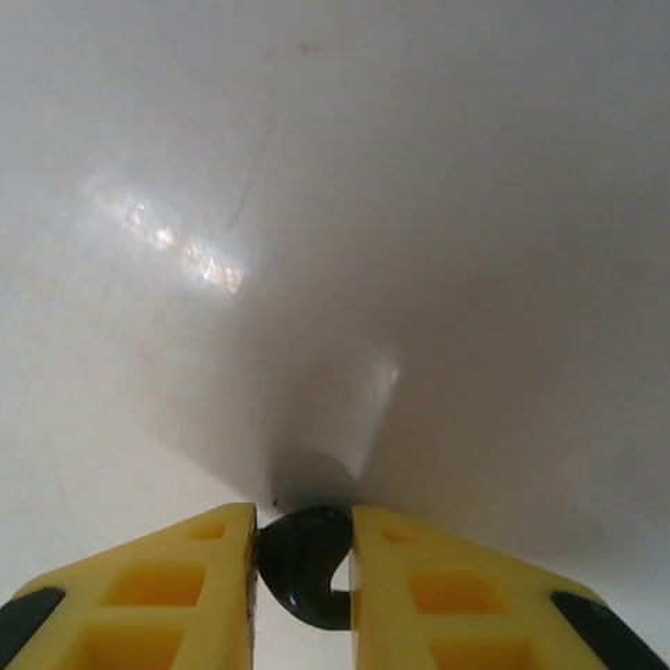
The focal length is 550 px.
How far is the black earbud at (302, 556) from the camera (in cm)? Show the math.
Real size ~ 1.9 cm
Edges: (301, 621), (304, 508)
Apparent size = sqrt((304 - 301)**2 + (621 - 508)**2) = 113 px
Distance from the camera = focal length * real size / apparent size = 550 * 1.9 / 113 = 9.2 cm
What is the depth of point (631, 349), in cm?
6.4
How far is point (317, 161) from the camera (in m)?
0.061
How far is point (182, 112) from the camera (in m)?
0.062
